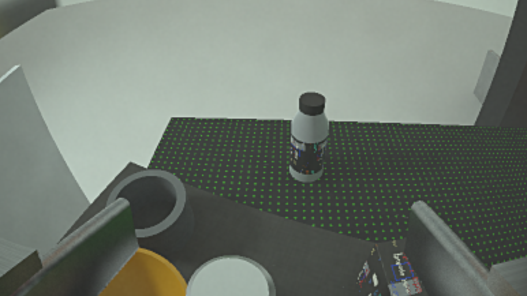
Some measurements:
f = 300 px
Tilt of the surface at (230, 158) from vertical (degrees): 90
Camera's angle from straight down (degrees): 48
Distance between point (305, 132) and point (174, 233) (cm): 18.4
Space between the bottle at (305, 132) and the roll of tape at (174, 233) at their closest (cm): 14.0
